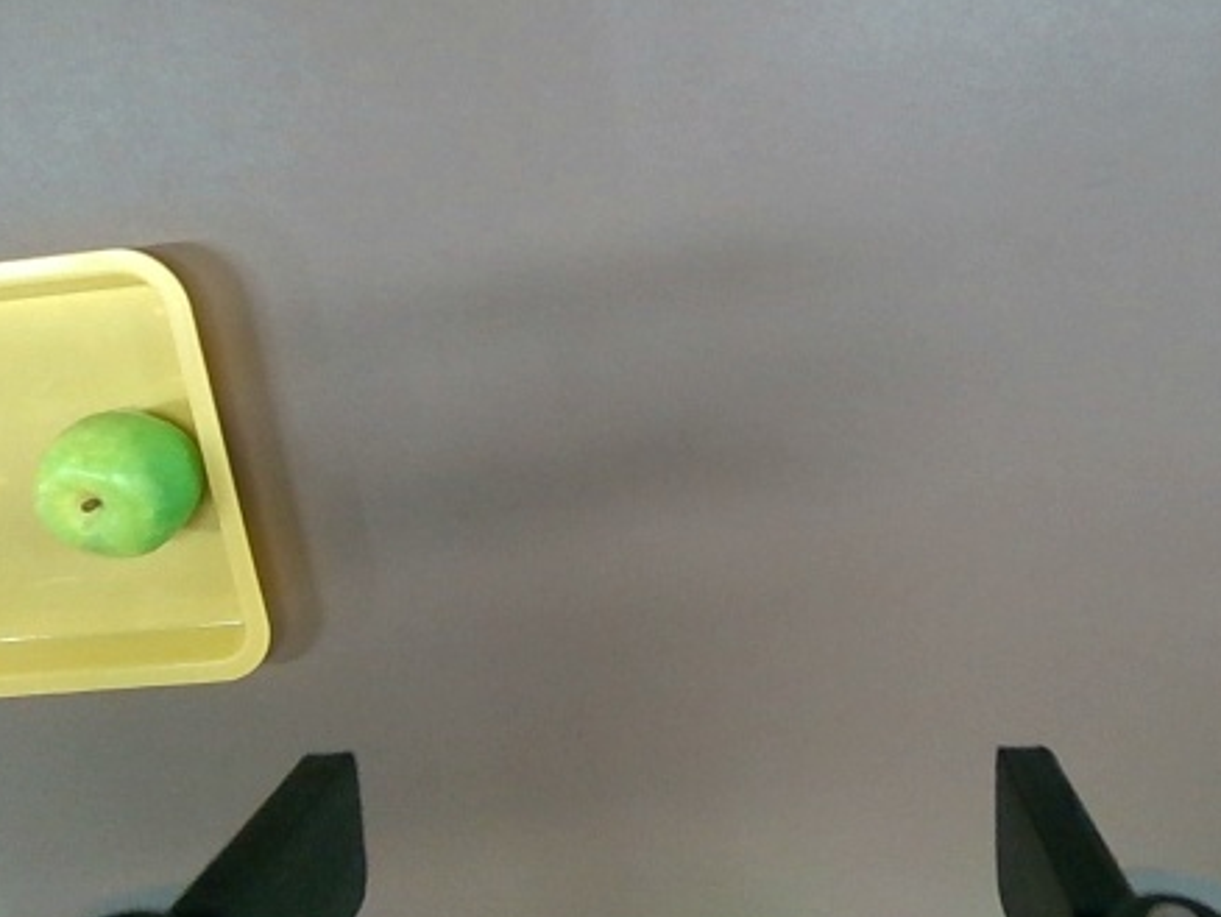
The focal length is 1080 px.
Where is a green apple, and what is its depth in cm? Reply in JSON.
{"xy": [121, 478], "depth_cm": 57.4}
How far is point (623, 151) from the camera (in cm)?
57.9
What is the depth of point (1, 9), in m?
0.585
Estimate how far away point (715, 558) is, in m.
0.635
